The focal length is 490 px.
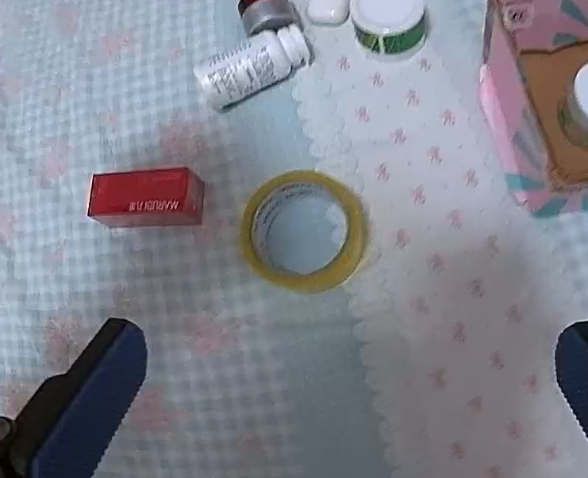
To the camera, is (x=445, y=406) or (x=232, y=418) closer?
(x=445, y=406)

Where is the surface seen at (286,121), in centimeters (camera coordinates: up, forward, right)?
(10.9, 44.2, -0.8)

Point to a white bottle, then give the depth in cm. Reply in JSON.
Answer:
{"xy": [252, 68], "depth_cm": 42.5}

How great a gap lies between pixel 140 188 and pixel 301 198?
14.4cm

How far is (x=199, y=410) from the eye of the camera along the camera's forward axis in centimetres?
39.3

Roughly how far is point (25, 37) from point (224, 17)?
305 millimetres

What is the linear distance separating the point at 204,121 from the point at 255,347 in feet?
0.72

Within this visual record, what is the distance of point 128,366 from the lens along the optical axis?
104 mm

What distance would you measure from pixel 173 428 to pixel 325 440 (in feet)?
0.43

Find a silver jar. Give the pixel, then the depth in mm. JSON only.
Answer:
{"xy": [266, 11], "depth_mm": 428}

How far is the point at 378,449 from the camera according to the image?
0.35 m

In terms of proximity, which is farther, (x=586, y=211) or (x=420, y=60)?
(x=420, y=60)

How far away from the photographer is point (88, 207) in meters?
0.42

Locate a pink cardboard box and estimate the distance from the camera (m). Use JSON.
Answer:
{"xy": [538, 194], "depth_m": 0.340}

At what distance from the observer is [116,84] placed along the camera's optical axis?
495 mm

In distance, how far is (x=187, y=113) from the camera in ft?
1.53

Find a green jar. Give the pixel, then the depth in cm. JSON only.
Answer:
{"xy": [389, 17], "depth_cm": 39.3}

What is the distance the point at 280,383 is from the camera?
0.38m

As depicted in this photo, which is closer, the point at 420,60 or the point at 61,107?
the point at 420,60

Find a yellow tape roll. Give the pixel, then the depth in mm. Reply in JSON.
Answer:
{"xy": [305, 231], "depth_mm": 412}

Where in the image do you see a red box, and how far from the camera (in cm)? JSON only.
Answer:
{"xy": [147, 195], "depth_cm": 41.3}

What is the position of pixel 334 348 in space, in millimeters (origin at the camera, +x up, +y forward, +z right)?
(-87, 381, 31)

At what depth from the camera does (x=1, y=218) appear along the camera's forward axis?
1.607 feet
